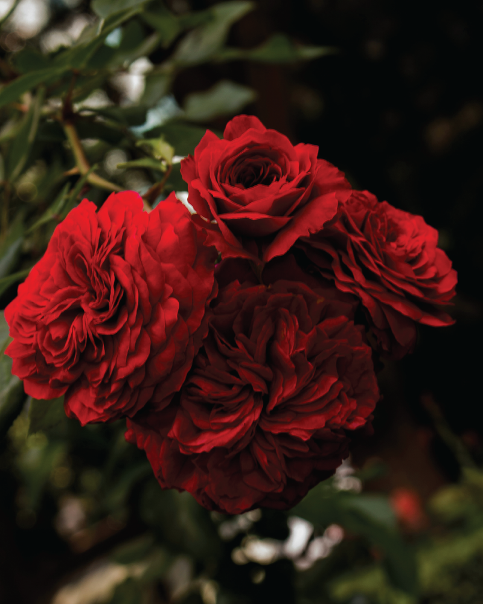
Let's figure out how wide the dark crimson rose at (x=264, y=400) is. Answer: 8.2cm
What is the distance between the camera and the bouquet of red flowers at (x=231, y=318)? Answer: 21.3cm
For the log: distance between the dark crimson rose at (x=264, y=400) and the bouquet of red flowers at (x=231, y=318)? Answer: 3.0cm
Before I do anything, I need to know how wide the bouquet of red flowers at (x=231, y=318) is. Answer: 14.9cm
